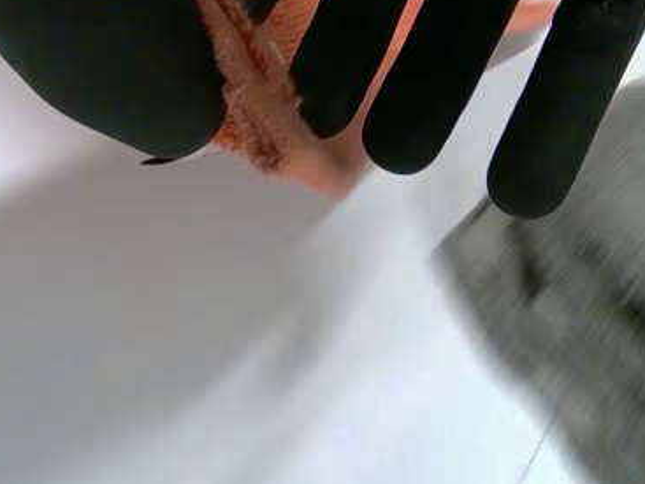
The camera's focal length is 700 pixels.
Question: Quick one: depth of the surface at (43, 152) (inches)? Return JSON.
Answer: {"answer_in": 8.1}

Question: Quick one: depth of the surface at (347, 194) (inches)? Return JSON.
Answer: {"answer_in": 11.0}

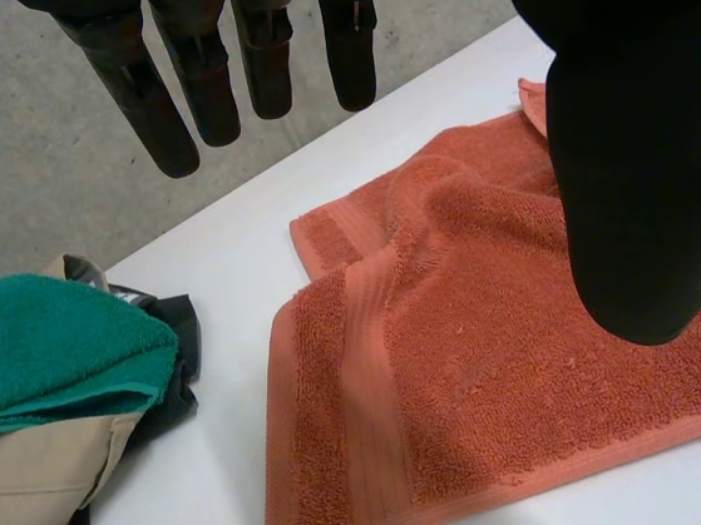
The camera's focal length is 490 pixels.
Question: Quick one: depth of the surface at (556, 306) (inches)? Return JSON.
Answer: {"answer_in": 10.2}

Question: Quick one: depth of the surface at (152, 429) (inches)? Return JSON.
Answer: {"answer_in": 12.4}

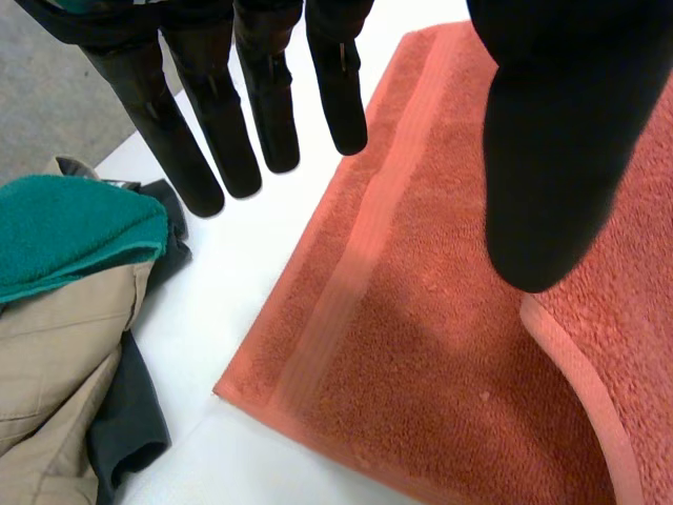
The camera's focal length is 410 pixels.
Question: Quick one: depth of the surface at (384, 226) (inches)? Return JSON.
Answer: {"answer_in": 11.1}

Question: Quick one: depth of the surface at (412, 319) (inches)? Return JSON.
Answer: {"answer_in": 9.2}

